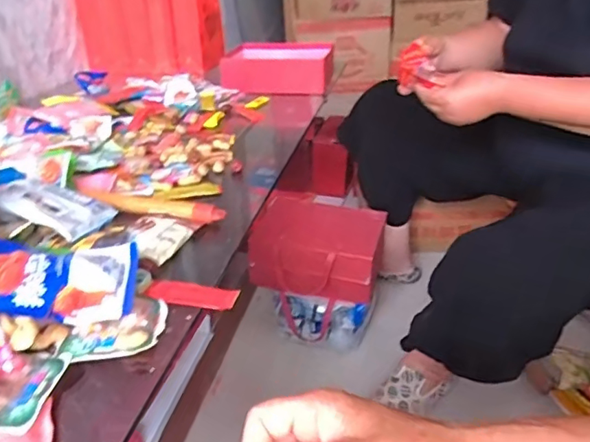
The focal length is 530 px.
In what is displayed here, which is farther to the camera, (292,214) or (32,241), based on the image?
(292,214)

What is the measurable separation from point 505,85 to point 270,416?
652mm

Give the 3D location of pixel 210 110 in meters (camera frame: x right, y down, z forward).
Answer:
(-0.193, -0.251, 1.191)

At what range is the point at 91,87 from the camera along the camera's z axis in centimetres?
125.2

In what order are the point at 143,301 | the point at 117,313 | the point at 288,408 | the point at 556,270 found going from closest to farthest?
the point at 288,408 < the point at 117,313 < the point at 143,301 < the point at 556,270

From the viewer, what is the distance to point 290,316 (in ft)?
3.897

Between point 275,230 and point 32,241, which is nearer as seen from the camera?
point 32,241

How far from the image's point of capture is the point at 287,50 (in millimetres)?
1392

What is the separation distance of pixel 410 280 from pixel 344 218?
1.146 feet

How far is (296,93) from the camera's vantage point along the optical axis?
131.5 centimetres

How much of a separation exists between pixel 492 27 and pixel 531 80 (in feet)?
1.148

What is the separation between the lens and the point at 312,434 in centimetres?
30.6

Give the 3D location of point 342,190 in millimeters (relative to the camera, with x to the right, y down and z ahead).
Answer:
(161, -105, 1814)

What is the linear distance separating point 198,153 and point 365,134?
0.399 meters

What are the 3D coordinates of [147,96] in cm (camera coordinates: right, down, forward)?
(-35.1, -29.6, 123.2)

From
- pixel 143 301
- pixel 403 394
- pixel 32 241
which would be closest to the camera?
pixel 143 301

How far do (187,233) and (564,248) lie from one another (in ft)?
1.744

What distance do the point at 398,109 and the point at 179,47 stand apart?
2.518ft

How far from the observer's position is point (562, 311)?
0.794m

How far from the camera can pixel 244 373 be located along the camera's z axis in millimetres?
1215

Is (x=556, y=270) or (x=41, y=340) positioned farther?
(x=556, y=270)

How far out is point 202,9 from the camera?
1.475 meters

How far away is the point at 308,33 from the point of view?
277.2cm
